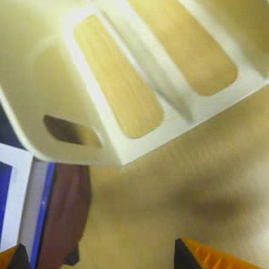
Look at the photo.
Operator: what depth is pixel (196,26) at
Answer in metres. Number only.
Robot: 0.264
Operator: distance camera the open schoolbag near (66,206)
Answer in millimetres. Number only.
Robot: 258
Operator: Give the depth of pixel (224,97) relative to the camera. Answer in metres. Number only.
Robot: 0.250
